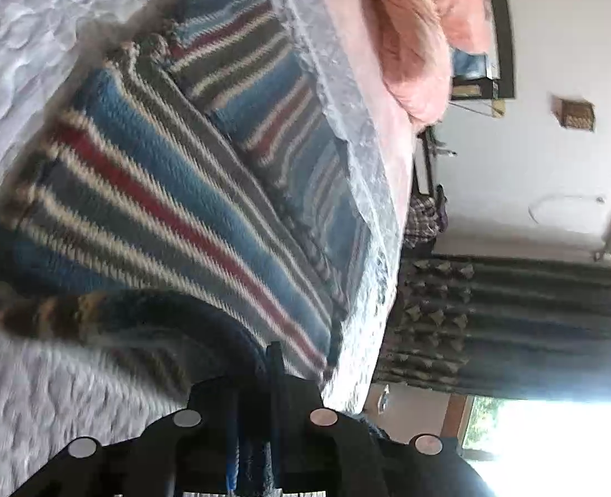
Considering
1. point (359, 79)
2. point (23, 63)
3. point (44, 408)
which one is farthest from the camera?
point (359, 79)

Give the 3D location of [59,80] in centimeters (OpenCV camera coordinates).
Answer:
(-13.9, -10.2, 14.2)

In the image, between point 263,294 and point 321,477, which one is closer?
point 321,477

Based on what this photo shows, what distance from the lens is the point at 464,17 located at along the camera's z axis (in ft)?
2.716

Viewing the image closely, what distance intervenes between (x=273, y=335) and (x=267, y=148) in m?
0.204

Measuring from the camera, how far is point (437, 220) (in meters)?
2.384

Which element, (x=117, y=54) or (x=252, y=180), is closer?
(x=117, y=54)

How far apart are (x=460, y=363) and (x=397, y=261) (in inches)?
65.85

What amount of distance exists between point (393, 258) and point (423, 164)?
116.7 cm

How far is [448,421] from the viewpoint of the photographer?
2.121 metres

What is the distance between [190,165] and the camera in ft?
0.802

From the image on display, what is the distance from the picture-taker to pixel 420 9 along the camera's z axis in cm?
72.8

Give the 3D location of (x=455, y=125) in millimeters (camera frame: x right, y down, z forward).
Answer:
(989, -788, 1947)

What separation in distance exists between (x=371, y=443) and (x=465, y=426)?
8.756 feet

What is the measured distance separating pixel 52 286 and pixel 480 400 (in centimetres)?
274.3

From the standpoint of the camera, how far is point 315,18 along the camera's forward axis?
17.88 inches

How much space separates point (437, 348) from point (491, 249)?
992 mm

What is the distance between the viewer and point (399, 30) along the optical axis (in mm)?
767

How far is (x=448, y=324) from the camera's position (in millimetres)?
2465

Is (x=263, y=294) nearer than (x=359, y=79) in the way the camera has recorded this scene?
Yes

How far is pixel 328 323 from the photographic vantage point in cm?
52.7

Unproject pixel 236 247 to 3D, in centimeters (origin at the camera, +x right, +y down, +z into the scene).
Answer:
(-6.3, -0.1, 30.5)

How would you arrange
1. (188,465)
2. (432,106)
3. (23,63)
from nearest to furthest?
(188,465) < (23,63) < (432,106)
